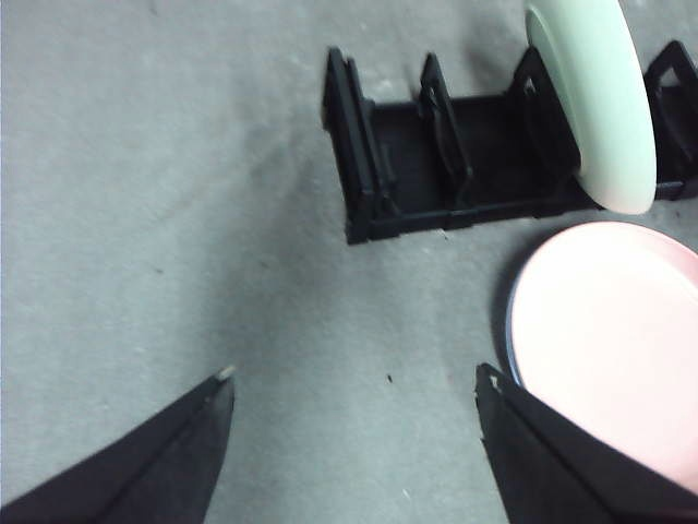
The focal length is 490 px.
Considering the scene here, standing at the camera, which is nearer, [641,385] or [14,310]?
[14,310]

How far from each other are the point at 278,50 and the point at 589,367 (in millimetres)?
370

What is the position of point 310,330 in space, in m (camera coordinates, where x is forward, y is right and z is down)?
(0.355, -0.034, 0.049)

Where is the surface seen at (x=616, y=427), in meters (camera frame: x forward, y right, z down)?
(0.356, 0.185, 0.118)

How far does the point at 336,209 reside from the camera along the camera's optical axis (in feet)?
1.296

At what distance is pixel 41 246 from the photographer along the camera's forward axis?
35.2 cm

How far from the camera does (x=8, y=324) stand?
1.083 feet

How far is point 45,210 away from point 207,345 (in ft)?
0.518

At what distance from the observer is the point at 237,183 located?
39.1cm

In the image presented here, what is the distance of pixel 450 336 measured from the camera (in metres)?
0.369

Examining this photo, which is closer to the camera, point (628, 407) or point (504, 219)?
point (628, 407)

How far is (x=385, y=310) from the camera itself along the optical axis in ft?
1.211

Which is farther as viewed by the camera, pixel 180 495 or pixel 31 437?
pixel 31 437

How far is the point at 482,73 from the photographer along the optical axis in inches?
18.43

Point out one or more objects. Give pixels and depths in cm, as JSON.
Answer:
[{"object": "pink plate", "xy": [610, 338], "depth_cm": 38.2}, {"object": "grey table", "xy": [142, 218], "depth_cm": 37.0}]

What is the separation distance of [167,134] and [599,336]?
0.374 m

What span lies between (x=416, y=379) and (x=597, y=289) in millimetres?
167

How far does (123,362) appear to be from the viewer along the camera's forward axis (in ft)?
1.085
